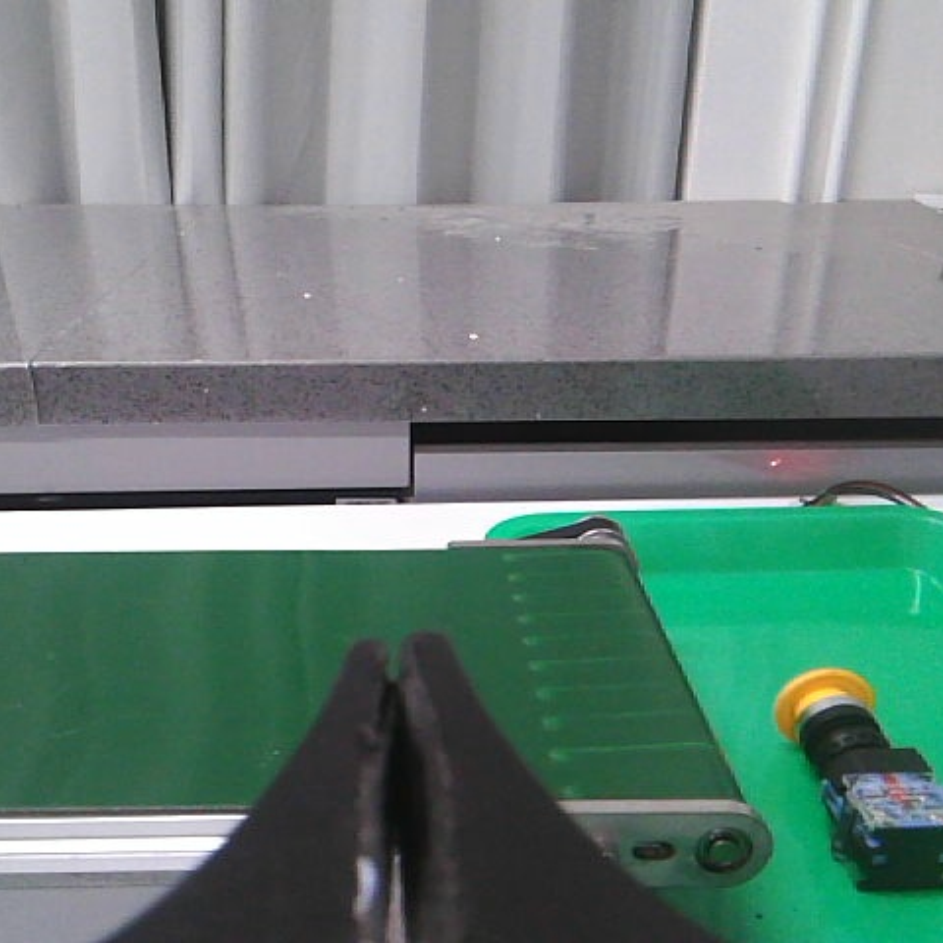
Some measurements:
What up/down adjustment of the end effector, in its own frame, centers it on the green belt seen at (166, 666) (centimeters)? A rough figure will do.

down 12 centimeters

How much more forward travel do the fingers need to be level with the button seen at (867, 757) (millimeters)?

about 189 millimeters

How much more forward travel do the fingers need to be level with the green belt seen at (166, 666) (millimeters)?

about 192 millimeters

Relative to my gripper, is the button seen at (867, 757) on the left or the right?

right

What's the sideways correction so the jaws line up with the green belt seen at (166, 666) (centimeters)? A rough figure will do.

left 8 centimeters

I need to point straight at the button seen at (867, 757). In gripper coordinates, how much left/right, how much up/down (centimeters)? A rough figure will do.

right 16 centimeters, down 15 centimeters

